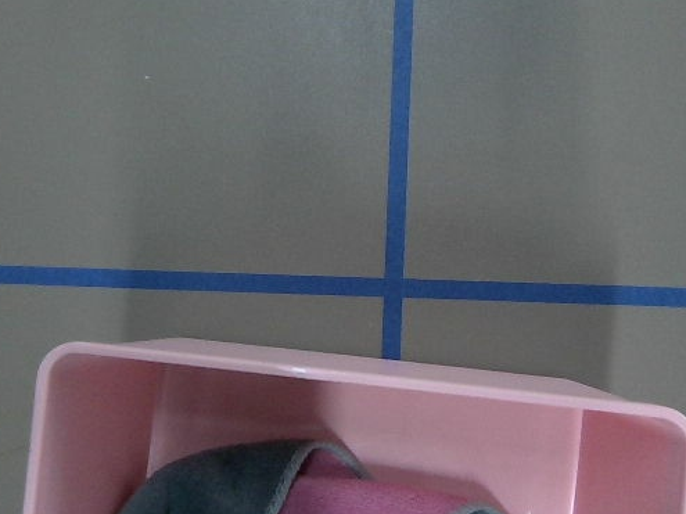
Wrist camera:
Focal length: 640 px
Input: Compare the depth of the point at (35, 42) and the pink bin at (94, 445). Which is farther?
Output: That would be the point at (35, 42).
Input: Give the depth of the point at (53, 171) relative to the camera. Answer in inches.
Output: Close to 14.0 in.
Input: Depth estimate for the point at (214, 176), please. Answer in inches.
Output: It's about 13.7 in away.
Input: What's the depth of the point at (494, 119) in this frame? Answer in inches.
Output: Maybe 13.2 in.
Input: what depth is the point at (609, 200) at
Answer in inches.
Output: Somewhere near 13.0 in.
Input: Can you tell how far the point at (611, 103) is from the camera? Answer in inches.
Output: 13.0 in.
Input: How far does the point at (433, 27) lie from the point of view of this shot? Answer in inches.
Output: The camera is 13.3 in from the point at (433, 27).
